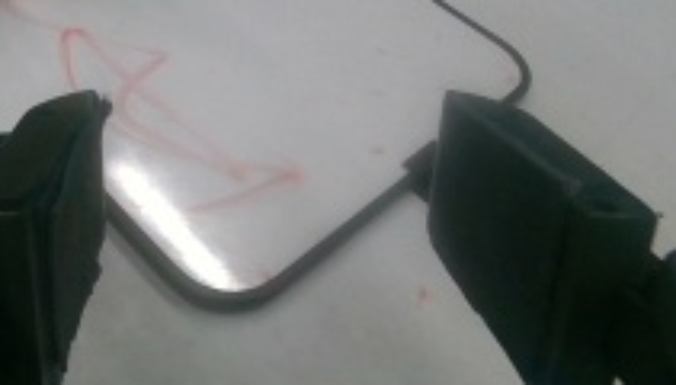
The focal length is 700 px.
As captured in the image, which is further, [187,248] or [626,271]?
[187,248]

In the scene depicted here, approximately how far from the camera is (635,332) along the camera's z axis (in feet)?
0.261

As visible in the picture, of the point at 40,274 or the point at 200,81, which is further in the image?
the point at 200,81

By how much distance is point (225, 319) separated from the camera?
0.174 m

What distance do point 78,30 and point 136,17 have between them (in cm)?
2.1

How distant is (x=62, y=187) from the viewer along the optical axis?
7.4cm

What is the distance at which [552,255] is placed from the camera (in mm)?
83

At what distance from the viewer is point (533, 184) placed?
0.280 ft

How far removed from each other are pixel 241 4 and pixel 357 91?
5.4 centimetres

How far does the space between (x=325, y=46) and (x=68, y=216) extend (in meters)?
0.177

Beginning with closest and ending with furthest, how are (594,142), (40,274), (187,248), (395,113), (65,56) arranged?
1. (40,274)
2. (187,248)
3. (65,56)
4. (395,113)
5. (594,142)

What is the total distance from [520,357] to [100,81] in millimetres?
157

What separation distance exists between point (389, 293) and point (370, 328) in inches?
0.49

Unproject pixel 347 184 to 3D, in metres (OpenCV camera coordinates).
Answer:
(0.002, -0.003, 0.207)

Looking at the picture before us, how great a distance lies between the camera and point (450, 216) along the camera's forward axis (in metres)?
0.102

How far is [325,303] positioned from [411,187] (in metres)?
0.050

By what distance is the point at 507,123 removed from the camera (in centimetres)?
9.3

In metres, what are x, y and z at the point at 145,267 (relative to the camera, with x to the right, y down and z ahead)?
(-0.049, 0.019, 0.176)

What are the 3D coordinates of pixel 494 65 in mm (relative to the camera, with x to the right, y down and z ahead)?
(55, -46, 260)

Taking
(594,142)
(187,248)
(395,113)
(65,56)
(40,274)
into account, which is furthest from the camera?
(594,142)

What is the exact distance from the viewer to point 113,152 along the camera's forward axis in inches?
7.48

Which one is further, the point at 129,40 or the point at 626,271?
the point at 129,40

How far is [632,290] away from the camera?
3.18 inches
